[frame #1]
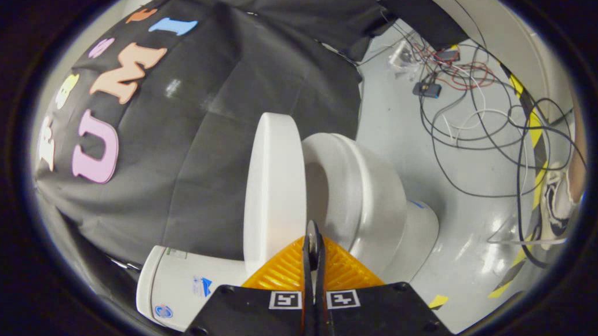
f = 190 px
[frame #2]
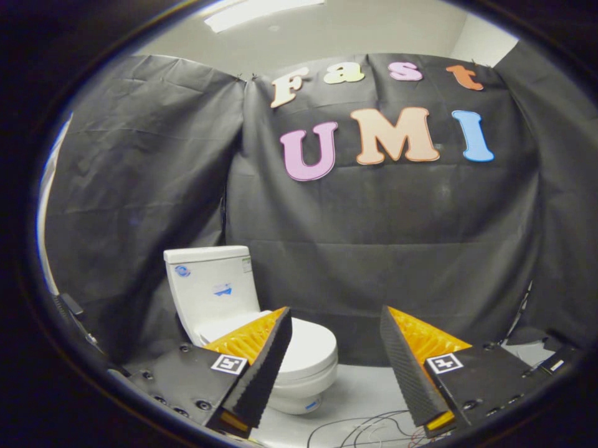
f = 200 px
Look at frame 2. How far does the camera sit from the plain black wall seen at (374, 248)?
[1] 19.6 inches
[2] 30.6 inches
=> 2
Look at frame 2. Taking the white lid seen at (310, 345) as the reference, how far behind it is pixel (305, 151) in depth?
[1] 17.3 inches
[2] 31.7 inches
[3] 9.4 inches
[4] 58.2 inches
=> 1
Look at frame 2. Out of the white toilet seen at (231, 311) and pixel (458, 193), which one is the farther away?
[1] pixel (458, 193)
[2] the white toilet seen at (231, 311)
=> 2
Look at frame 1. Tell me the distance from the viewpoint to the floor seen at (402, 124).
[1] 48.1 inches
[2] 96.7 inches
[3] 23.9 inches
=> 3
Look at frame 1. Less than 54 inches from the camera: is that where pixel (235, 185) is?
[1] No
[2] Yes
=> 2
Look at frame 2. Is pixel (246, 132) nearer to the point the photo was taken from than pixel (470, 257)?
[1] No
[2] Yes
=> 1
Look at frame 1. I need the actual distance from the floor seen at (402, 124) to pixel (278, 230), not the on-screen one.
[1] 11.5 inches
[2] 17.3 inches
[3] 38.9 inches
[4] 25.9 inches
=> 4
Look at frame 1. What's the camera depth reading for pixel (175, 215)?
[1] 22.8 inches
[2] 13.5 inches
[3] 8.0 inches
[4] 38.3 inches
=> 1
